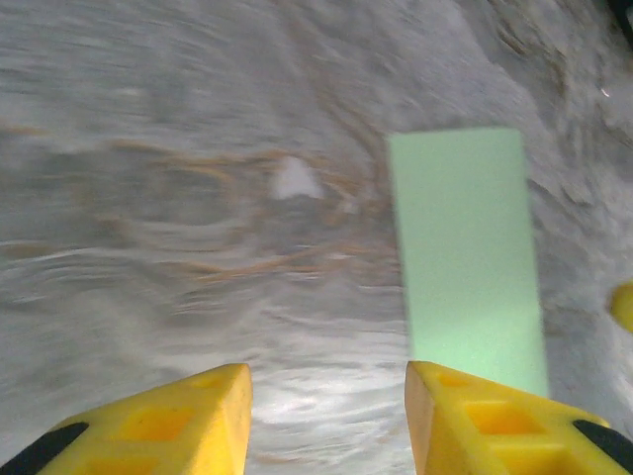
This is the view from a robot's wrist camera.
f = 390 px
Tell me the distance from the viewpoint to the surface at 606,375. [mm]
282 millimetres.
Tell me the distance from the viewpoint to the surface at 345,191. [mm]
170 millimetres.
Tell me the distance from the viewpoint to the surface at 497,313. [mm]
221 millimetres.
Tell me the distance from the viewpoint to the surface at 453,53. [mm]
200 millimetres.
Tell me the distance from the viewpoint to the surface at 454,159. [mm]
202 millimetres.
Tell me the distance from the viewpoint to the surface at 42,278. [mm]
118 millimetres.
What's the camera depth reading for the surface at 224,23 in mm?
The surface at 224,23 sits about 143 millimetres away.
